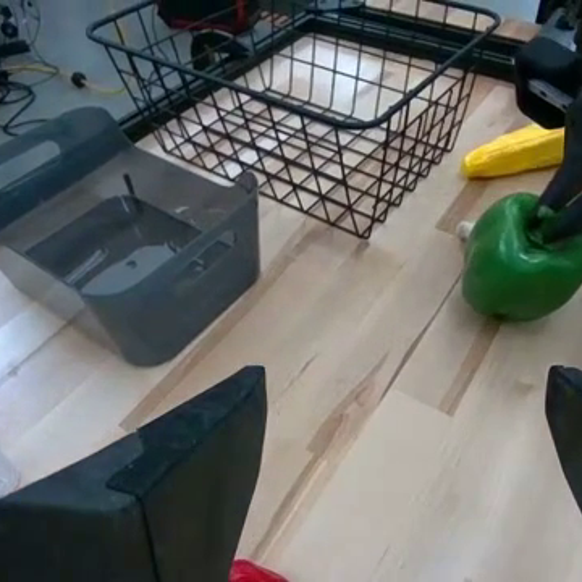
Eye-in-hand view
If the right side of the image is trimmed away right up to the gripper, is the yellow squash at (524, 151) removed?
yes
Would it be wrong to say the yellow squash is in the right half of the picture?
no
